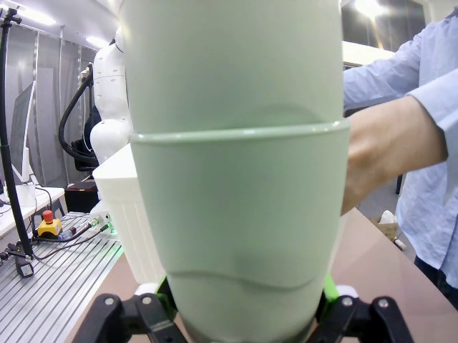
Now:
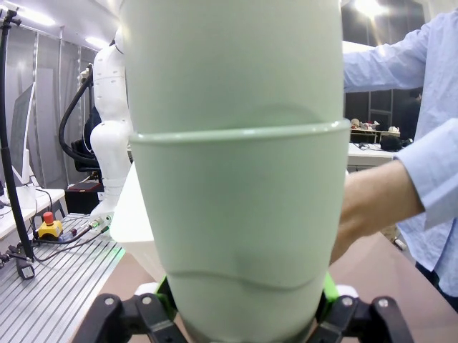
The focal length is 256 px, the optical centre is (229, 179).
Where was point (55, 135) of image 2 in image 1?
[55, 134]
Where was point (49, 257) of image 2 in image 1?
[48, 255]
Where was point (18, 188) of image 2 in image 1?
[17, 186]
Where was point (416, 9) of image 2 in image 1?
[417, 9]
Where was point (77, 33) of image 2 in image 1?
[78, 33]
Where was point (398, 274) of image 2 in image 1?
[398, 273]
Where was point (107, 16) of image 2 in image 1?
[108, 15]
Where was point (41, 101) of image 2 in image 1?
[42, 100]
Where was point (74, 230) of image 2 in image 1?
[74, 228]
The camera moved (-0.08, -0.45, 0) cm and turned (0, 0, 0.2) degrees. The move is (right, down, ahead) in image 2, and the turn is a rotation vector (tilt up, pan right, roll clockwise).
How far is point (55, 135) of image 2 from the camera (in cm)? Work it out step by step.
In image 1: (55, 134)
Lens distortion: too large to triangulate
Estimated depth ≈ 326.5 cm
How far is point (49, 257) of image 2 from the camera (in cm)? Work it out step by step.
In image 1: (48, 255)
Lens distortion: too large to triangulate
Estimated depth ≈ 66.4 cm
